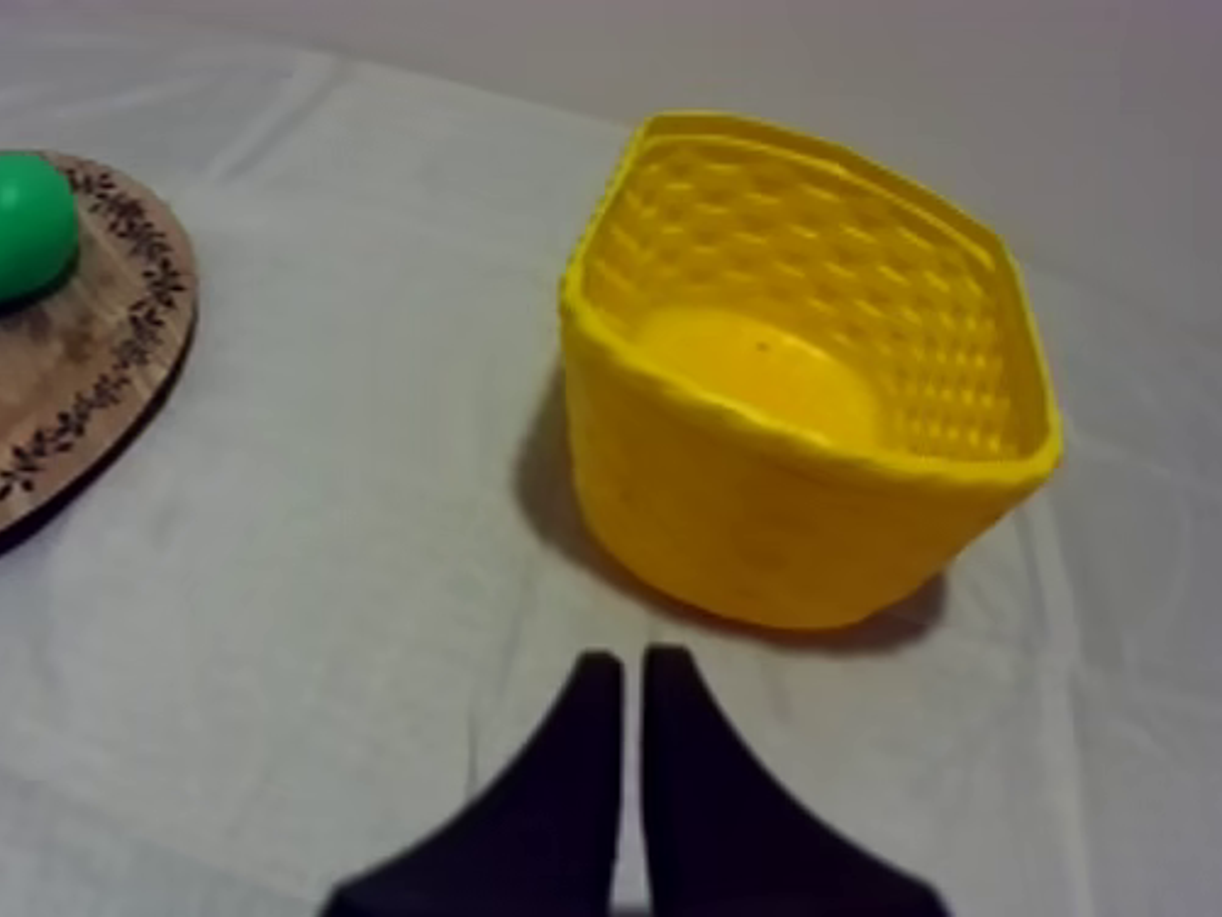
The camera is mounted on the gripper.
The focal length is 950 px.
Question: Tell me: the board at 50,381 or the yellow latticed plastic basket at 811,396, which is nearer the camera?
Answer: board

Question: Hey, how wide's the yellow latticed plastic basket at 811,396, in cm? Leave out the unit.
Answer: 16.3

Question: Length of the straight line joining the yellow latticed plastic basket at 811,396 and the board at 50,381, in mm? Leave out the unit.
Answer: 348

